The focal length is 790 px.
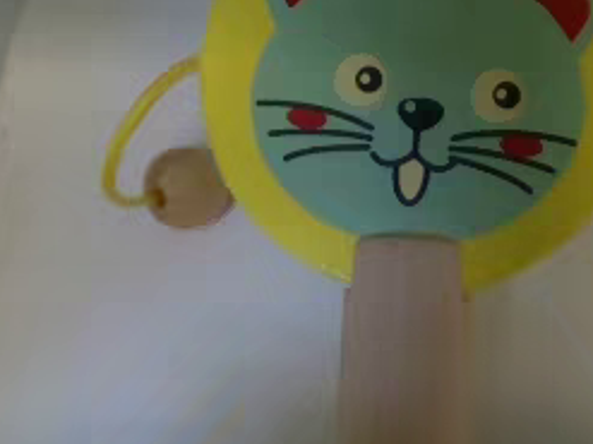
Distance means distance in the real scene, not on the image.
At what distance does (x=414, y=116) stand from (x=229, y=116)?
2.3cm

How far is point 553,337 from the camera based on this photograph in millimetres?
106

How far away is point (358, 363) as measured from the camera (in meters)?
0.088

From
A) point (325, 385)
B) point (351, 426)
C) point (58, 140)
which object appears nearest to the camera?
point (351, 426)

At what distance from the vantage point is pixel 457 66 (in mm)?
93

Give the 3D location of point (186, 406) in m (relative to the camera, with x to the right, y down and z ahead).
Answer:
(-0.015, 0.026, 0.110)

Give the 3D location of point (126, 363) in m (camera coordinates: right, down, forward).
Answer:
(-0.024, 0.020, 0.113)

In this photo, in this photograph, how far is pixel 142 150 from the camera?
0.411 ft

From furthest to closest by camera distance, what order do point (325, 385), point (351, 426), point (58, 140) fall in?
point (58, 140) → point (325, 385) → point (351, 426)

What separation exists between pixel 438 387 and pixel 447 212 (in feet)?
0.069

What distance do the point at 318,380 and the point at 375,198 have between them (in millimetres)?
29

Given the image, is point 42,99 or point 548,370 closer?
point 548,370

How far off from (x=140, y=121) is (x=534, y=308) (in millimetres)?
66

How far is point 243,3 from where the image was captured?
0.100m

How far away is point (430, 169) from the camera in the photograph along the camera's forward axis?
3.67 inches

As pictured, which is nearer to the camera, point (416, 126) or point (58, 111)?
point (416, 126)

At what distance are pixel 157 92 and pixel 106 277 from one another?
1.20 inches

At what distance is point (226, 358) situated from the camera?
0.111 meters

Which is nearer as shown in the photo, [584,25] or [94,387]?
[584,25]

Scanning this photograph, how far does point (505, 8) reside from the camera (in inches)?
3.63

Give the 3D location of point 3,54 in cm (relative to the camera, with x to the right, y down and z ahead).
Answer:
(-4.8, -2.8, 13.9)

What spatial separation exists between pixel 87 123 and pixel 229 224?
2.9cm

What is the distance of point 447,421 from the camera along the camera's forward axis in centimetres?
8.5
